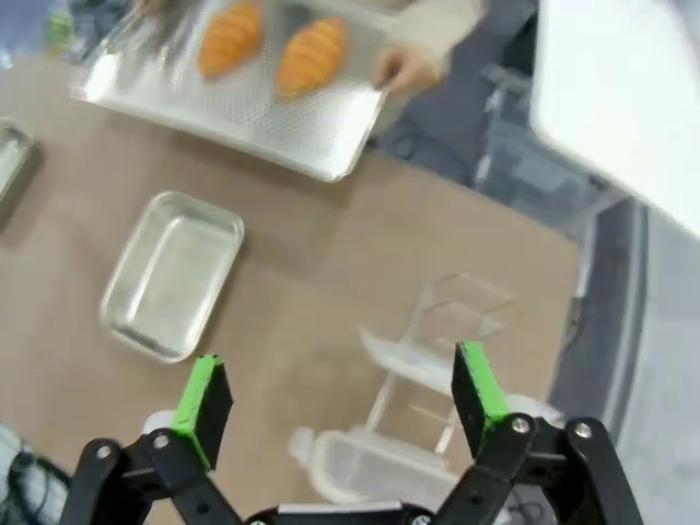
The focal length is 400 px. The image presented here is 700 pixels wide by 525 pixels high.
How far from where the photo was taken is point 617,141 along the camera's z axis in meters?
0.618

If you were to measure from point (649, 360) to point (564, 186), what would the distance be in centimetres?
85.0

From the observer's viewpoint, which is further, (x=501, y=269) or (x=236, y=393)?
(x=501, y=269)

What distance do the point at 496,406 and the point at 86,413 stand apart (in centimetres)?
51.8

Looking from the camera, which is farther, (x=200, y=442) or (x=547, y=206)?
(x=547, y=206)

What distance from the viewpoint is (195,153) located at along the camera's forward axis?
0.521 meters

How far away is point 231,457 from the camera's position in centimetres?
42.2

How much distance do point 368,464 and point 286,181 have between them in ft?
1.213

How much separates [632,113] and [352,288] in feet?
2.348

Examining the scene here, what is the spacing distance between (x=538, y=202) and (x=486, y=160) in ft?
1.093

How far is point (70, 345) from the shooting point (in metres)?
0.433

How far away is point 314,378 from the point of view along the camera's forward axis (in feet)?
1.497

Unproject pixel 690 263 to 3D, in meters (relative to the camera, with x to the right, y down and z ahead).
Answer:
(1.428, -0.029, 1.231)

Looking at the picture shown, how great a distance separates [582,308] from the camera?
1.481 metres

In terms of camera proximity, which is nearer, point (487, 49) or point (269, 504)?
point (269, 504)

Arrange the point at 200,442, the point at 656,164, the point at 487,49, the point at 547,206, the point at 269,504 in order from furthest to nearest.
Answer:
1. the point at 487,49
2. the point at 547,206
3. the point at 656,164
4. the point at 269,504
5. the point at 200,442

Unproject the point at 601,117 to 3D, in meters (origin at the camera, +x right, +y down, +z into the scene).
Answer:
(0.490, -0.299, 0.632)

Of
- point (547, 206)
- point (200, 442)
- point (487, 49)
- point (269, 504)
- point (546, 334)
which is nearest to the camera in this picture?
point (200, 442)

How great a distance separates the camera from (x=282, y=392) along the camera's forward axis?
1.473ft

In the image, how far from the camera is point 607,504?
0.202 ft

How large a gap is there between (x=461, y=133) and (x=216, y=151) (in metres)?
1.343

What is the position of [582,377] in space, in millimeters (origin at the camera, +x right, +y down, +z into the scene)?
(954, 445, 1406)

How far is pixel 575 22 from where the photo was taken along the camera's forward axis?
718 millimetres
